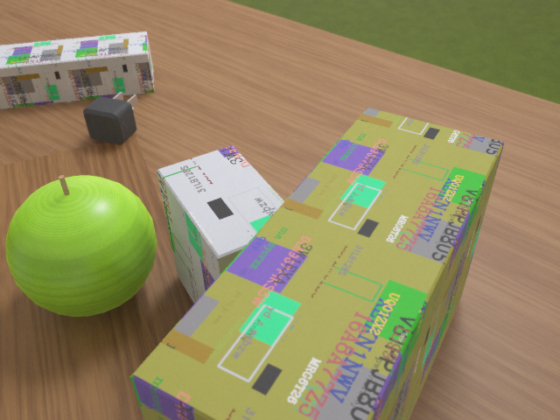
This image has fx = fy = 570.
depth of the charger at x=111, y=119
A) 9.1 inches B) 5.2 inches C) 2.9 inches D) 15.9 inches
D) 15.9 inches

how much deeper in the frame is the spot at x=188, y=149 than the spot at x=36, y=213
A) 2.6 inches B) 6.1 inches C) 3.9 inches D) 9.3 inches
B) 6.1 inches

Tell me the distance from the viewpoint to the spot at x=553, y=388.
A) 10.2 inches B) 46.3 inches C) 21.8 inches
A) 10.2 inches

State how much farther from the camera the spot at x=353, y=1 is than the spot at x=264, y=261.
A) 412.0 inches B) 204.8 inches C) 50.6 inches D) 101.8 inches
D) 101.8 inches

